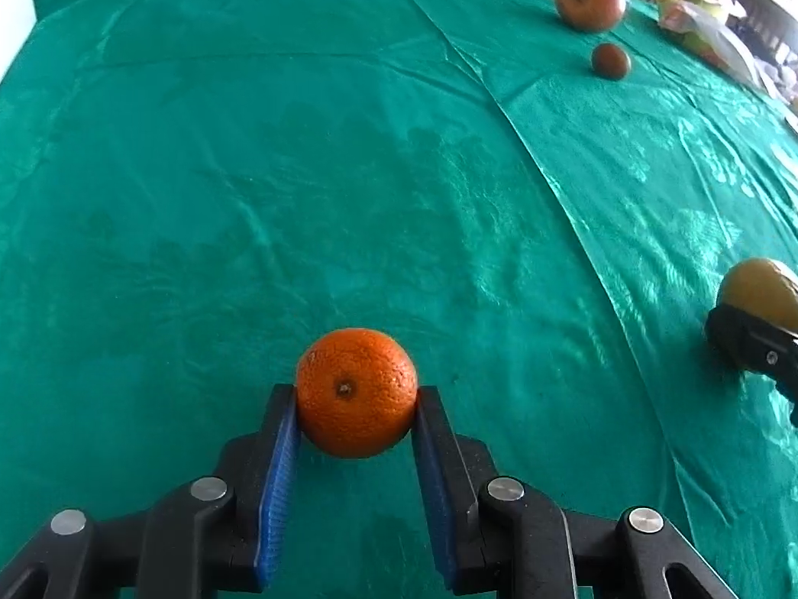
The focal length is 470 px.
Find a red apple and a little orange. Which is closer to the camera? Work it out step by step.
Red apple: pixel (589, 1), depth ~ 33.4 cm
Little orange: pixel (356, 380), depth ~ 10.6 cm
Compare the depths: 10.6 < 33.4
Closer to the camera: little orange
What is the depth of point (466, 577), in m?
0.060
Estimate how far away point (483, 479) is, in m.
0.080
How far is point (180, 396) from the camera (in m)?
0.131
